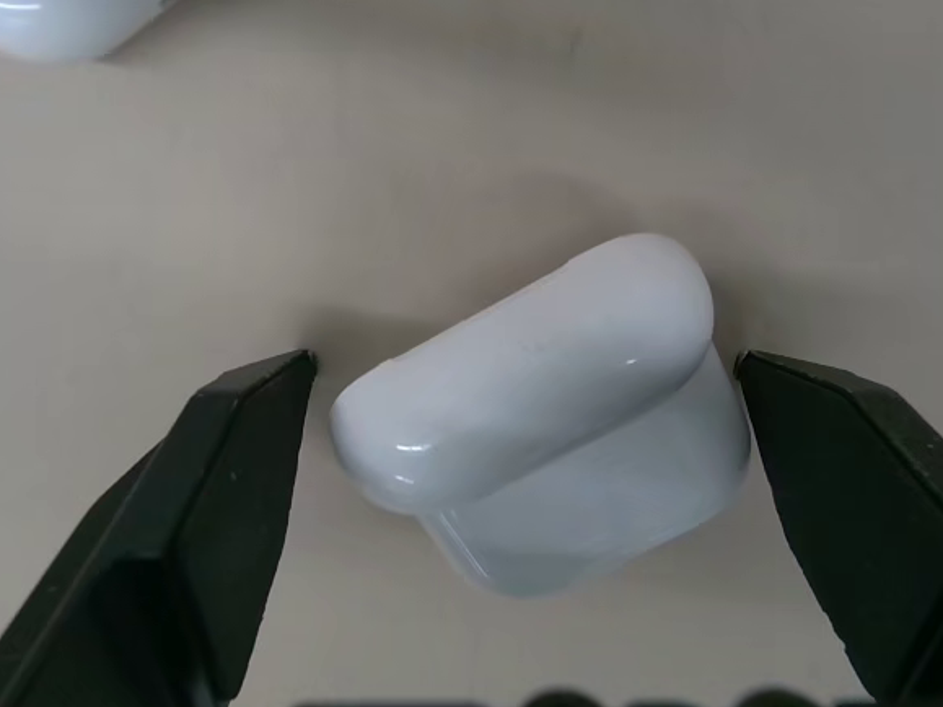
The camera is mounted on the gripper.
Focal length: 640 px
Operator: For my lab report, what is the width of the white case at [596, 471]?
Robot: 0.047 metres.
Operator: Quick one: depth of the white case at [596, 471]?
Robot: 0.090 metres.
